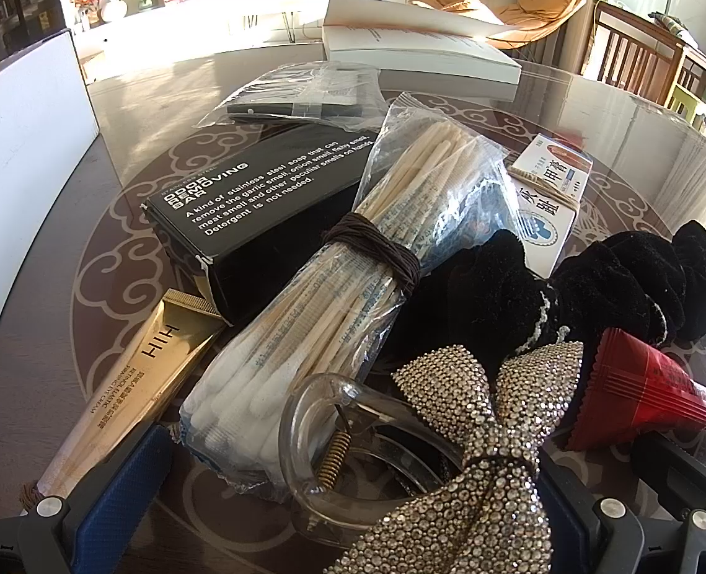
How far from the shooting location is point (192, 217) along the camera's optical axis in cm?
12.4

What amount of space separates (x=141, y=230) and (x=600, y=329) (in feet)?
0.670

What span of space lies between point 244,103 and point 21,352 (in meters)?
0.168

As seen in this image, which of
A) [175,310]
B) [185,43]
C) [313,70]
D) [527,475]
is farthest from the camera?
[185,43]

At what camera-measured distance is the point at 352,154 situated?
15.2 cm

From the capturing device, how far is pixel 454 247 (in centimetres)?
11.0

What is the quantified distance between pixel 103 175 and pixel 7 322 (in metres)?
0.123

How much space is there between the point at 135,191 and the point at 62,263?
2.46 inches

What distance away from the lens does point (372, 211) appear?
10.3cm

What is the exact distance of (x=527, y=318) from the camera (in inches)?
3.79

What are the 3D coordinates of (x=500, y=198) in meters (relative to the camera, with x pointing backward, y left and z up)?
(-0.121, -0.050, 0.031)

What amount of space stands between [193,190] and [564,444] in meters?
0.165

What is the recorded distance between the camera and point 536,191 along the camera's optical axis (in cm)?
16.5

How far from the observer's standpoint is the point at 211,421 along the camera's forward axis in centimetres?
8.0

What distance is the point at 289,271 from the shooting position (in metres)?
0.138

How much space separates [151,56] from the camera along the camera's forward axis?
200.6cm

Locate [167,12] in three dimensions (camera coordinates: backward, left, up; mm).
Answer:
(-1829, 1184, 1878)

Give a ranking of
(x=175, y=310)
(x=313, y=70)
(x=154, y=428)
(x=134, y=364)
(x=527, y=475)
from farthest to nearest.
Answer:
(x=313, y=70) → (x=175, y=310) → (x=134, y=364) → (x=154, y=428) → (x=527, y=475)

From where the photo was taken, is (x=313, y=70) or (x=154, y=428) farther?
(x=313, y=70)

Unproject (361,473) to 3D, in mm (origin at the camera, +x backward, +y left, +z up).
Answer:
(-104, -3, -55)

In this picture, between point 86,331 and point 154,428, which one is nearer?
point 154,428

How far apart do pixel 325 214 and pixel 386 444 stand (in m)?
0.082

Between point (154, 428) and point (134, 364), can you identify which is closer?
point (154, 428)
